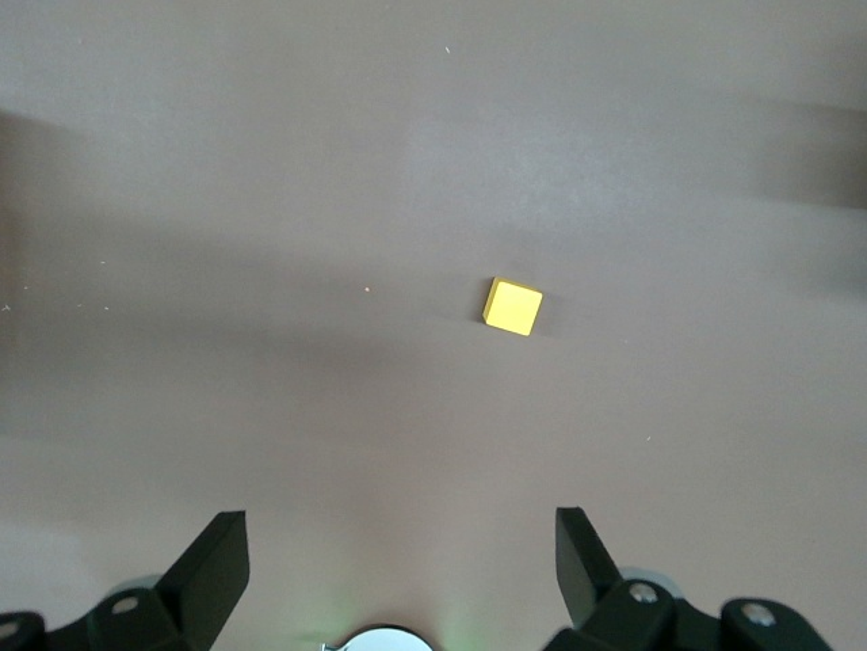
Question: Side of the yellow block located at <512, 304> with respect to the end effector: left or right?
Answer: right

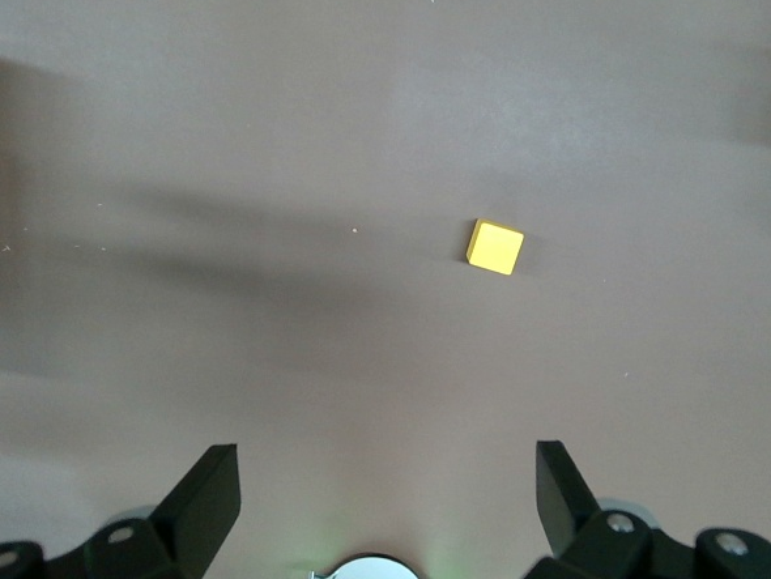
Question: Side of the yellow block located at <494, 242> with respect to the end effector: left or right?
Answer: right

